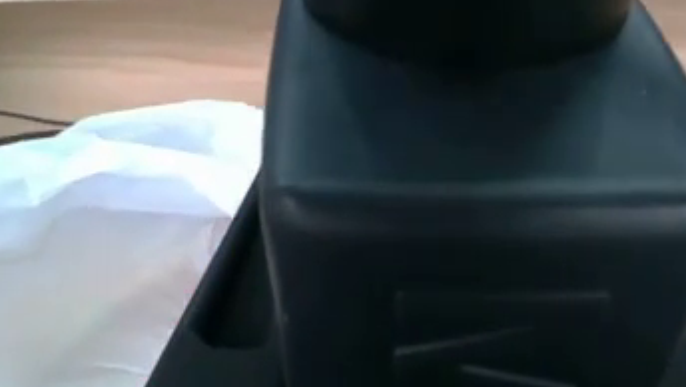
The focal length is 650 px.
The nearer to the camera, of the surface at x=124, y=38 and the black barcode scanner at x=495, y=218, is the black barcode scanner at x=495, y=218.
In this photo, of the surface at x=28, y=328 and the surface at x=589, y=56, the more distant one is the surface at x=28, y=328.
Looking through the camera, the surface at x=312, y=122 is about 2 in away.
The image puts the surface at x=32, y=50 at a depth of 23 in.
